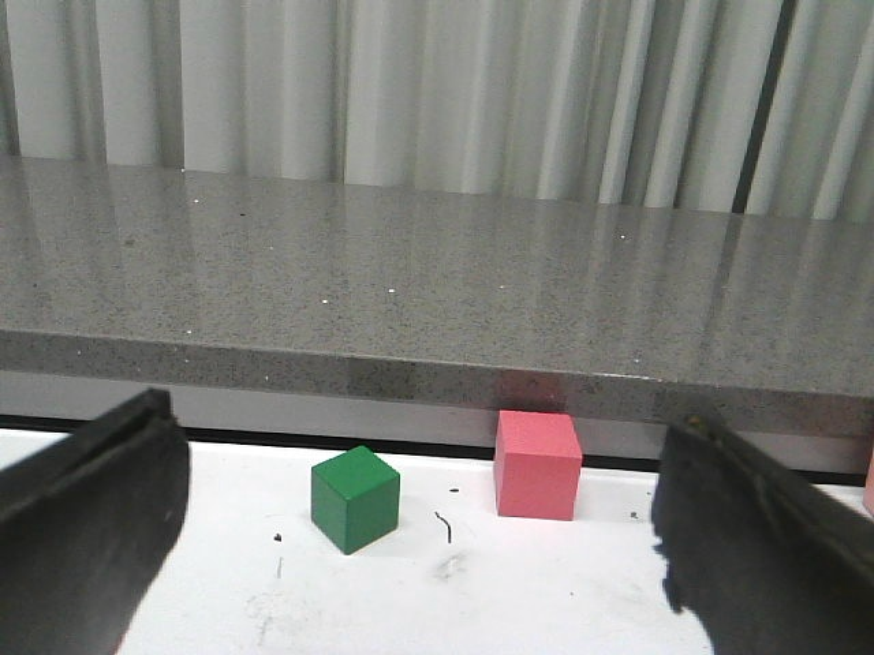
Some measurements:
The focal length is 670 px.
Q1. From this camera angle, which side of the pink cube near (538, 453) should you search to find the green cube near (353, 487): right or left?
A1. left

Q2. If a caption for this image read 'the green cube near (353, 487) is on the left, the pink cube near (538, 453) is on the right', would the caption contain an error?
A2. no

